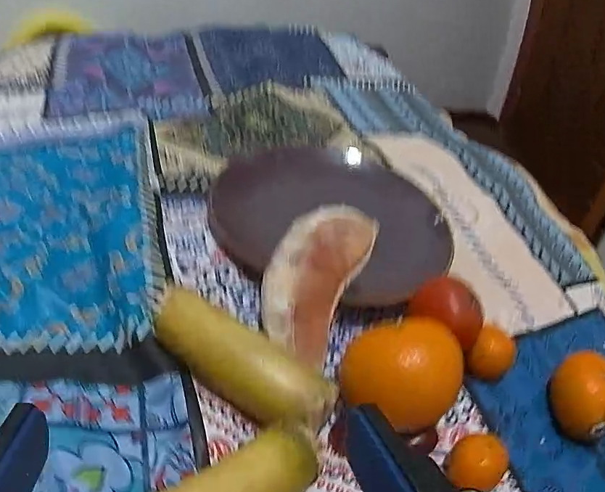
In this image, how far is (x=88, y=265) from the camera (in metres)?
0.281

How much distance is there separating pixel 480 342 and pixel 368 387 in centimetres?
10.1

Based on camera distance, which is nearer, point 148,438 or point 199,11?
point 148,438

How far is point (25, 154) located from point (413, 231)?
1.209 ft

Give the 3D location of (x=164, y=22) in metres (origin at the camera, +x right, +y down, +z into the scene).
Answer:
(-0.395, -0.721, 1.242)

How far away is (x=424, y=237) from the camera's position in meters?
0.356

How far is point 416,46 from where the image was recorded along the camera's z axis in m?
1.781

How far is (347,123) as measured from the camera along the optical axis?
53.5 centimetres

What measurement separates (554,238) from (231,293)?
1.184 ft

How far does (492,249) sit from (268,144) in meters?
0.246

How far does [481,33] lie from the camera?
1.899 metres

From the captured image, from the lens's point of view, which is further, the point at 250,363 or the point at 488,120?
the point at 488,120

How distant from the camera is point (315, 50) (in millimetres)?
652

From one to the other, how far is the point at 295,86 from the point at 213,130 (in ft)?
0.514

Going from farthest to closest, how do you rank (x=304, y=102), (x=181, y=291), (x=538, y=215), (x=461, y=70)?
1. (x=461, y=70)
2. (x=304, y=102)
3. (x=538, y=215)
4. (x=181, y=291)

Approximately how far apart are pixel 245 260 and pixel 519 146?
2223 mm

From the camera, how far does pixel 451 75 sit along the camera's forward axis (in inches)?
78.36

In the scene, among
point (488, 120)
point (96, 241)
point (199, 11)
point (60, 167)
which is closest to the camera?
point (96, 241)

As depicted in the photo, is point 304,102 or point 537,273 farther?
point 304,102

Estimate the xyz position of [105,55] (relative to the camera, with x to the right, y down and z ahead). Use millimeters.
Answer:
(-254, -270, 533)

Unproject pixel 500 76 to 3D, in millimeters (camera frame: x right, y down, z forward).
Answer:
(1100, -905, 2118)

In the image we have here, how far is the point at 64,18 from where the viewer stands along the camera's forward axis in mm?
1065

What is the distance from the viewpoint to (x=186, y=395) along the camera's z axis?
0.732ft
